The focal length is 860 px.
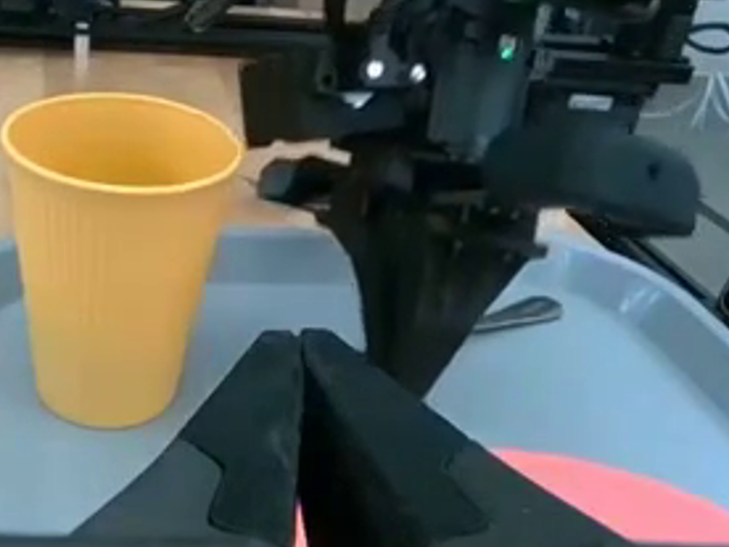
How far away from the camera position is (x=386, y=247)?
33.3 centimetres

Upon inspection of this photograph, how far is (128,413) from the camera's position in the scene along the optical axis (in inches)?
12.30

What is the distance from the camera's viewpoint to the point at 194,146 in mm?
306

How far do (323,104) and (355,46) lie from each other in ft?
0.07

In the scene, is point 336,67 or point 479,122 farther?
point 479,122

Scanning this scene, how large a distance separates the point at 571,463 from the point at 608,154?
0.386 feet

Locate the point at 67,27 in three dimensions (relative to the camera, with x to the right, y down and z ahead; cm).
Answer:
(-24.7, -20.5, 67.2)

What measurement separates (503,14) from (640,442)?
18.4 centimetres

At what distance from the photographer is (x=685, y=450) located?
15.04 inches

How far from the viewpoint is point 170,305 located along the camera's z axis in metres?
0.29

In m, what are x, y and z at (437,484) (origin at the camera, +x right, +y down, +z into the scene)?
(0.005, 0.016, 0.069)

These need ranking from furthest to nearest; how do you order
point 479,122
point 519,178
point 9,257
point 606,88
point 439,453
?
point 606,88
point 9,257
point 479,122
point 519,178
point 439,453

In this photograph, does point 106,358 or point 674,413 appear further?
point 674,413

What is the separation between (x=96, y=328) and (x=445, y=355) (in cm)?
12.9

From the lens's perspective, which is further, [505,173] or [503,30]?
[503,30]

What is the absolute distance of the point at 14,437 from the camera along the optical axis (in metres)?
0.30

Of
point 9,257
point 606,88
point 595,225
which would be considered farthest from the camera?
point 606,88

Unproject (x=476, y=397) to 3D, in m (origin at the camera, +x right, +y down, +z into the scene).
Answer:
(0.045, 0.052, 0.379)

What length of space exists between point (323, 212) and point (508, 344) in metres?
0.11

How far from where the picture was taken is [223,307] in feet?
1.30

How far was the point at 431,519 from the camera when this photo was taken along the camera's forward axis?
0.06 m

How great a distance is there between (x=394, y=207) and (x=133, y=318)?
4.25 inches

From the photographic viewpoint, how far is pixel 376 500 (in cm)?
7.1
